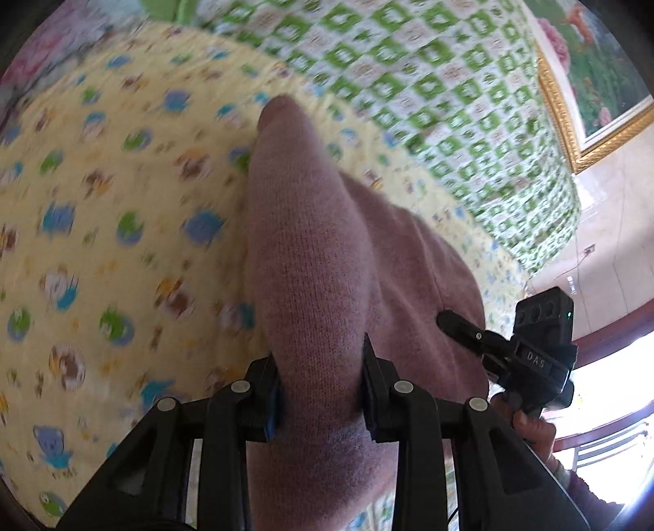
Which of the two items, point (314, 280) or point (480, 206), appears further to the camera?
point (480, 206)

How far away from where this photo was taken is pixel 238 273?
187mm

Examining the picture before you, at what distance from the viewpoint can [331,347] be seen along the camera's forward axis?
0.092 metres

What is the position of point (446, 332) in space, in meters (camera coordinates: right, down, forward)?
(0.102, 0.047, 0.183)

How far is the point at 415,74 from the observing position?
0.247m

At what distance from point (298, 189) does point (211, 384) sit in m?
0.138

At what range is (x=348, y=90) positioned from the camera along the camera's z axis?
0.949 feet

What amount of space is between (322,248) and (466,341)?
150 millimetres

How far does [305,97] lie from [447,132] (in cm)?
23.5

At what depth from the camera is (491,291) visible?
470 mm

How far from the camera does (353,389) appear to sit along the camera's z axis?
89 mm

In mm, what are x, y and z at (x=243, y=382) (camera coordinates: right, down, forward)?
(-28, 38, 81)

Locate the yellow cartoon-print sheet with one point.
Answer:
(102, 204)

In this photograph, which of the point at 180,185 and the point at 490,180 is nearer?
the point at 180,185

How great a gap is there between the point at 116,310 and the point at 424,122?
44.2 centimetres

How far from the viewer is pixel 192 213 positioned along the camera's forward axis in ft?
0.577

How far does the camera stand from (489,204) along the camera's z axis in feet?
1.516

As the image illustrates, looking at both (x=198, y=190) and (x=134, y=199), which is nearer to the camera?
(x=134, y=199)
